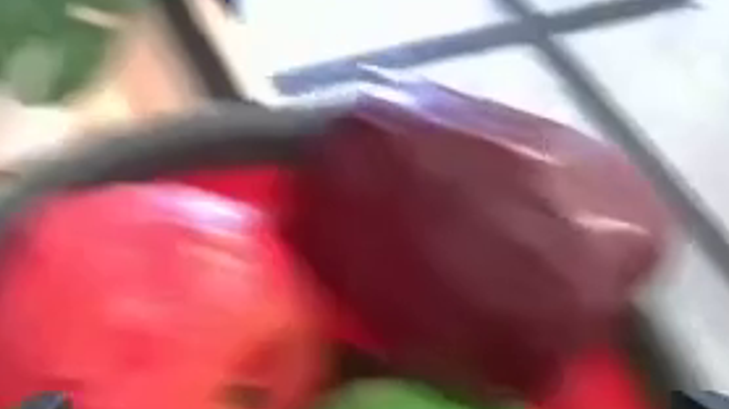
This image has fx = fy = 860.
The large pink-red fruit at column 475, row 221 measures 3 inches across.
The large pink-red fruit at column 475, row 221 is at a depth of 7 inches.
